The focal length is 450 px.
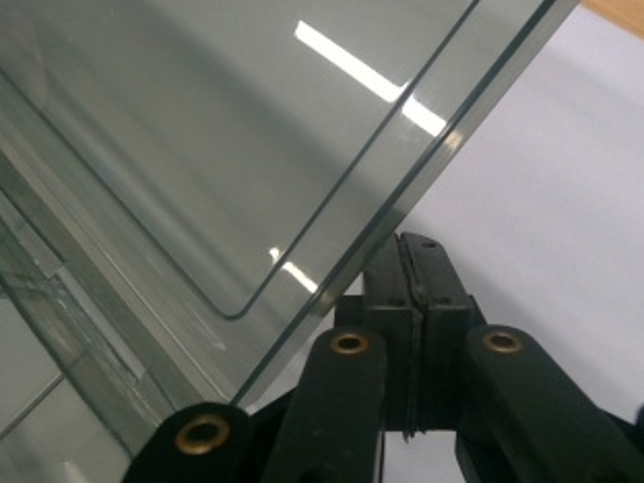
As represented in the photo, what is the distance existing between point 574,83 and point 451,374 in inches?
6.02

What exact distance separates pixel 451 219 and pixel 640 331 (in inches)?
2.78

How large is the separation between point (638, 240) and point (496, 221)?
49 millimetres

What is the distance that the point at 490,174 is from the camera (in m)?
0.162

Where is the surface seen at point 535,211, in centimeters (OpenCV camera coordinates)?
(7.6, -1.1, 15.4)

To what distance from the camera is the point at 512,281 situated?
5.74 inches

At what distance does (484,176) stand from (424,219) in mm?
29

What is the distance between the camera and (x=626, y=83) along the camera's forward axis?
0.558ft

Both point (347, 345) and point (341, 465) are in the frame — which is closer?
point (341, 465)

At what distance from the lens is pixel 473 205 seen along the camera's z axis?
0.158 meters

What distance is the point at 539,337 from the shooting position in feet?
0.451

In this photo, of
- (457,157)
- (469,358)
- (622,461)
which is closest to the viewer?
(622,461)

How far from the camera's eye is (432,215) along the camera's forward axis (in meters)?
0.158

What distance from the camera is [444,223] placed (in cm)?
15.7

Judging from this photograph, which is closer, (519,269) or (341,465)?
(341,465)

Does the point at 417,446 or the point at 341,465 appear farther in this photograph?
the point at 417,446

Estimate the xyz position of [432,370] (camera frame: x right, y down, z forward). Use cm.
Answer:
(1.9, 2.2, 7.5)

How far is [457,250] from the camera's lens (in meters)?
0.152

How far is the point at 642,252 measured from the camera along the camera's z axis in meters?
0.144

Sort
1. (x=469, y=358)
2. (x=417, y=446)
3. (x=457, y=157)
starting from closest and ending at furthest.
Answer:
(x=469, y=358), (x=417, y=446), (x=457, y=157)

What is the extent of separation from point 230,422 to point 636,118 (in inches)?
7.29

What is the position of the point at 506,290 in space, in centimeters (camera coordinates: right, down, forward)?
(6.2, 1.6, 14.5)
